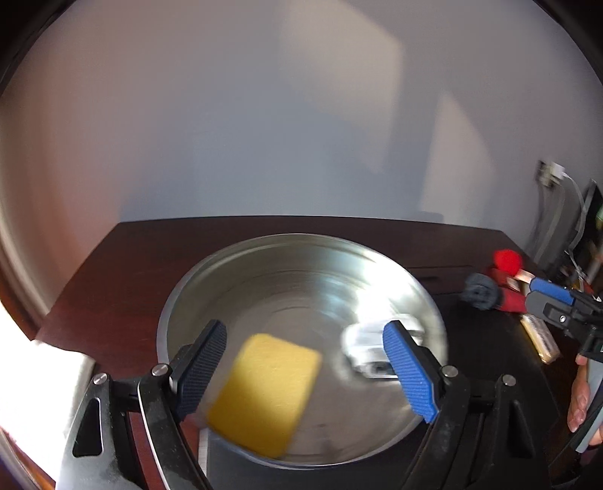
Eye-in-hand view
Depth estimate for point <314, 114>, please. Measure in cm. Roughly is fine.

35cm.

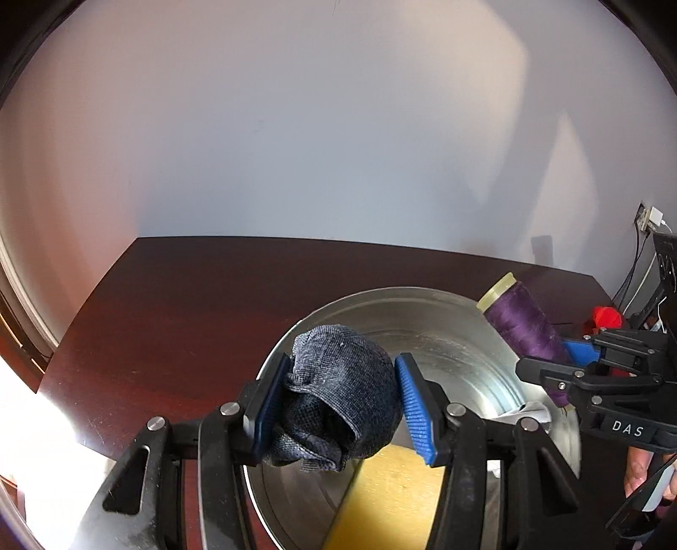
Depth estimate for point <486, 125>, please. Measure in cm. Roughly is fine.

28cm.

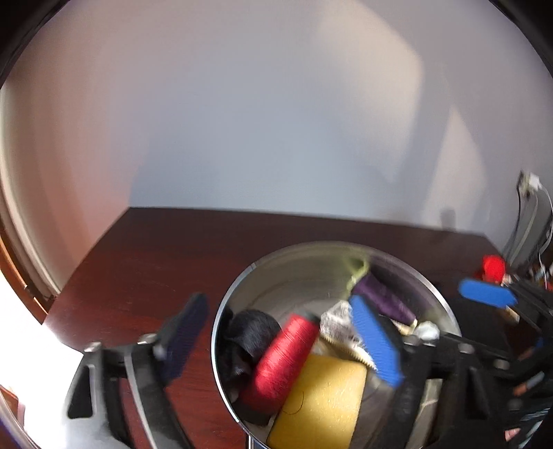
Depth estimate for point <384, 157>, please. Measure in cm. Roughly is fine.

38cm.

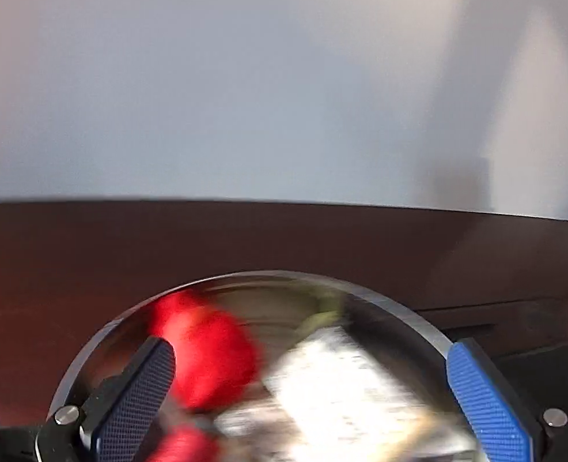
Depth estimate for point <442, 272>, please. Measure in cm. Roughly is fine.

40cm.

